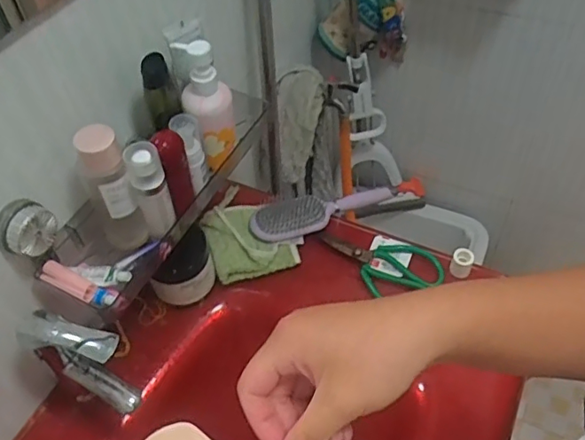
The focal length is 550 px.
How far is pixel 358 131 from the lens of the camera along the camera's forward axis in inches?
45.76

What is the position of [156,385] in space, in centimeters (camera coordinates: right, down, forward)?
(-17.2, 20.9, 69.3)

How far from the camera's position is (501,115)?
114.8cm

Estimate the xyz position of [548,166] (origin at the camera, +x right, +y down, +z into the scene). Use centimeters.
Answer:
(54.5, -11.4, 116.7)

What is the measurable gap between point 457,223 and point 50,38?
3.451 feet

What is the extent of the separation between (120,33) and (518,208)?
3.293 ft

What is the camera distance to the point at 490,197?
4.291 ft

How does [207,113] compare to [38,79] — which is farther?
[207,113]

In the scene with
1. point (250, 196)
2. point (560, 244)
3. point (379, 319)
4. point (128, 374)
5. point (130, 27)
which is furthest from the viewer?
point (560, 244)

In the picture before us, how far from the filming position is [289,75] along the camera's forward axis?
1.006m

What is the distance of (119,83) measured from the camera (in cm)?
63.9

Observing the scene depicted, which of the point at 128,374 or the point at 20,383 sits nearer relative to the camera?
the point at 20,383

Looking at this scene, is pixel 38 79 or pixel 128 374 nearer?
pixel 38 79

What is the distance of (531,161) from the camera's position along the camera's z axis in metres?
1.187

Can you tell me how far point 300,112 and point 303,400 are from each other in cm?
72.3

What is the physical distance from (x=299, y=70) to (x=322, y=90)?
5.5 cm

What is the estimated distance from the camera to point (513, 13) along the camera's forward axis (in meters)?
0.958

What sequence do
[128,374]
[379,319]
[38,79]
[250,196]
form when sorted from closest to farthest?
[379,319], [38,79], [128,374], [250,196]

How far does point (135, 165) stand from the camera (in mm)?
551

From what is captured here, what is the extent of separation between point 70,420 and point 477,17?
92.5cm

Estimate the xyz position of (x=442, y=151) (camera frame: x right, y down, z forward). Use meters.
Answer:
(0.353, -0.161, 1.287)

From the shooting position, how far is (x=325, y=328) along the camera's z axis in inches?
12.79

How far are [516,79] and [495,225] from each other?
0.402m
